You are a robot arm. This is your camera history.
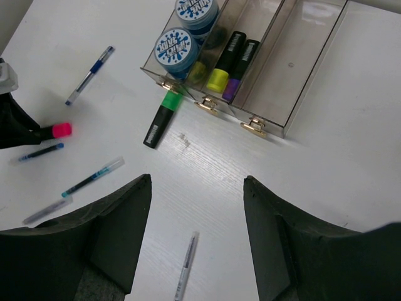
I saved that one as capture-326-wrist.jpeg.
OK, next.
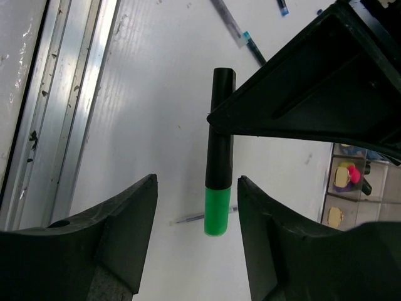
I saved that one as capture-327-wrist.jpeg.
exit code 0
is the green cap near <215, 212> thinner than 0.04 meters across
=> Yes
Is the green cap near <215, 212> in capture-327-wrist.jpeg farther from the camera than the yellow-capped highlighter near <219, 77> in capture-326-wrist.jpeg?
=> No
